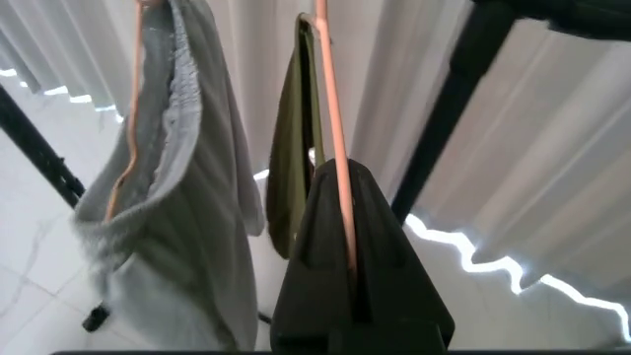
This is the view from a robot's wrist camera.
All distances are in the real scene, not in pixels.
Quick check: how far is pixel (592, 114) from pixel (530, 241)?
53.6 cm.
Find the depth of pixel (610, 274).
109.8 cm.
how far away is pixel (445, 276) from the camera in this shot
124.0 cm.
